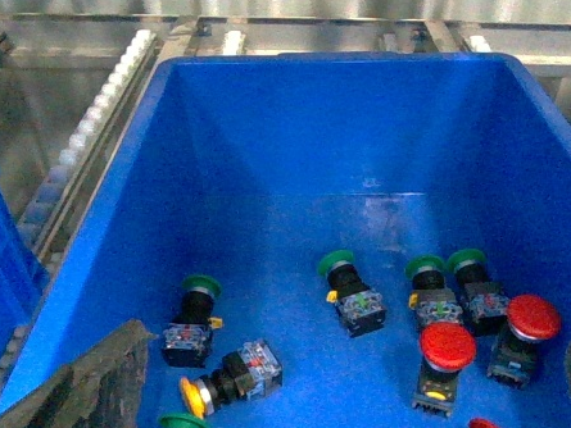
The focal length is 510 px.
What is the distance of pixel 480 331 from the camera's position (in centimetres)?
45.0

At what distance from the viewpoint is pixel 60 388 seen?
7.8 cm

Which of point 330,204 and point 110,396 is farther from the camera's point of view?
point 330,204

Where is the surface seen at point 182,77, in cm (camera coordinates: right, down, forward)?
(-10.9, -14.5, 55.1)

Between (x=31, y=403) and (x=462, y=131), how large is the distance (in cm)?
56.9

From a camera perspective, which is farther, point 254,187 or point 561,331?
point 254,187

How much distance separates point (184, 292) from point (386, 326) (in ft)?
0.64

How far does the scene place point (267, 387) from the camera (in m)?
0.42

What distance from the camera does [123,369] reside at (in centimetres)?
8.9

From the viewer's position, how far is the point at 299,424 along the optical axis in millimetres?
400

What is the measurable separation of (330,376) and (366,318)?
62 millimetres

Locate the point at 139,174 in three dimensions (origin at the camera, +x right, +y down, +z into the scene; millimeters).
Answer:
(-115, -31, 409)

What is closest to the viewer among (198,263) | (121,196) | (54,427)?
(54,427)

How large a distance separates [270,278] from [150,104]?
0.20 m

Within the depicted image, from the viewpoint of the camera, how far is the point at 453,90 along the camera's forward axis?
0.56 metres

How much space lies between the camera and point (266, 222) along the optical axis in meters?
0.59

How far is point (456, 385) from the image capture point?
38.4 centimetres

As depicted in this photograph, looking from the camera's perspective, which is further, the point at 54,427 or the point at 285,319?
the point at 285,319

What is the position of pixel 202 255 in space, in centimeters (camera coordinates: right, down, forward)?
(-9.0, 4.5, 55.7)

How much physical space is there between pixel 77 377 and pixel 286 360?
15.12 inches

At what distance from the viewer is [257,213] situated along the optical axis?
60.4cm

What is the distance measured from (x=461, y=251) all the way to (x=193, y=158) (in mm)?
307

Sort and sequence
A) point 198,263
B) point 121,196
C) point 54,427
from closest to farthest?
point 54,427 < point 121,196 < point 198,263
